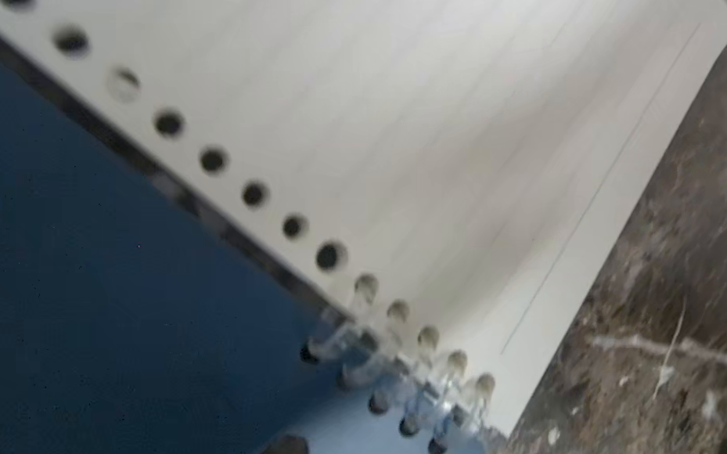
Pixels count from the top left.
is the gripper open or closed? the photo doesn't show enough of the gripper to tell.
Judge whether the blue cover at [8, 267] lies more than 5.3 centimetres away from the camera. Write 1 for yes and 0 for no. 1
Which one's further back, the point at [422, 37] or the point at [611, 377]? point at [611, 377]
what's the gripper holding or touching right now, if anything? can't tell, since no gripper is clearly visible, just a small dark shape at the bottom edge.
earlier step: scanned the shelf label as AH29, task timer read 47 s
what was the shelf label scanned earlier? it was AH29
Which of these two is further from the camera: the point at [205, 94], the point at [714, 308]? point at [714, 308]
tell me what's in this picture a blurry close-up of an open notebook with lined paper, clear plastic binding rings and a blue cover, lying on a brown marbled surface.
